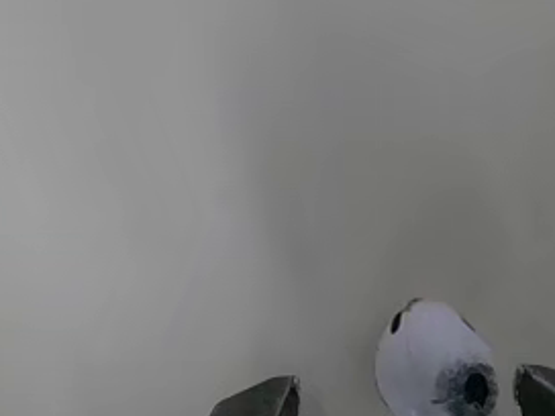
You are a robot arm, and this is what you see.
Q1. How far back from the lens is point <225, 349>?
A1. About 10.5 cm from the camera.

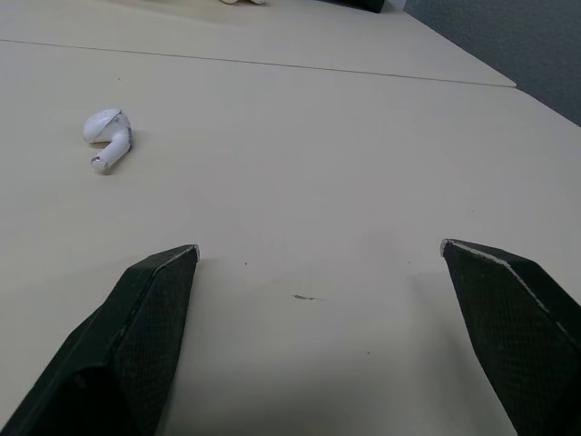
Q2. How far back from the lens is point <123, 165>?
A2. About 13.5 cm from the camera.

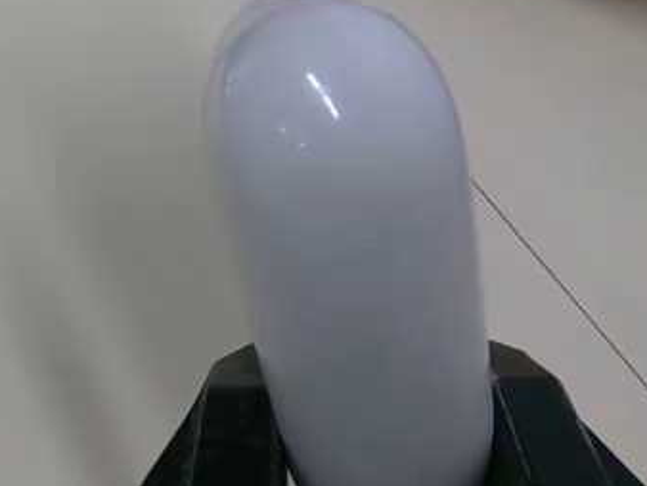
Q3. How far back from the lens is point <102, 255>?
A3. About 23.9 cm from the camera.

